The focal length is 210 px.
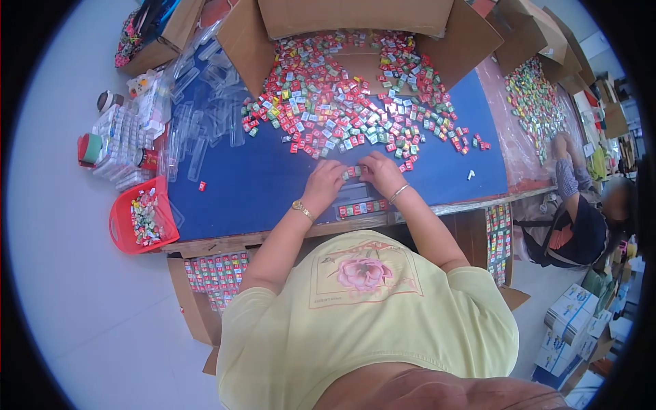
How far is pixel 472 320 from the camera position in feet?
0.579

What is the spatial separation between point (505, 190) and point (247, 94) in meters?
0.868

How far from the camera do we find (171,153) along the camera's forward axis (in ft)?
1.752

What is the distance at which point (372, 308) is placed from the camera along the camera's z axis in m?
0.221

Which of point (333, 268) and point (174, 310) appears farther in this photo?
point (174, 310)

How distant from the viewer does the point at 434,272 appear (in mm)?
271

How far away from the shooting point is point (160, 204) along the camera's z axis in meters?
0.529

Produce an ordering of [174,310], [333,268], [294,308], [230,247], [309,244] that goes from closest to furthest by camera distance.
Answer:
[294,308] < [333,268] < [309,244] < [230,247] < [174,310]

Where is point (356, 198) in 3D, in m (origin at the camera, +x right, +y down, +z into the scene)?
(0.069, -0.025, 0.531)

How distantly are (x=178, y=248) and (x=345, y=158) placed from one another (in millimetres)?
568

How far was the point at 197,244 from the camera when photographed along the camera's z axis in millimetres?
533

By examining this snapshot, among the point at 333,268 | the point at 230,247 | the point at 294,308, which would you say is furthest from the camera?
the point at 230,247

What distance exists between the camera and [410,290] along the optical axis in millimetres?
237

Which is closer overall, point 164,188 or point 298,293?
point 298,293

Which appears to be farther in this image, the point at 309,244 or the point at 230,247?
the point at 230,247

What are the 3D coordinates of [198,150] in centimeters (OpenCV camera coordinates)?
(-39.5, -17.4, 53.3)

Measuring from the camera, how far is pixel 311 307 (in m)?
0.238

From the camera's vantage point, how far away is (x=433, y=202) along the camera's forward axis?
52.9cm

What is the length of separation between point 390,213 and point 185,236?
2.004ft

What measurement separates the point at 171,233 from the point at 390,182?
25.94 inches

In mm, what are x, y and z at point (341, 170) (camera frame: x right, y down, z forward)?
(28, -87, 486)

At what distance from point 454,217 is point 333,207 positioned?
450mm

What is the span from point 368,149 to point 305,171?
0.563 ft
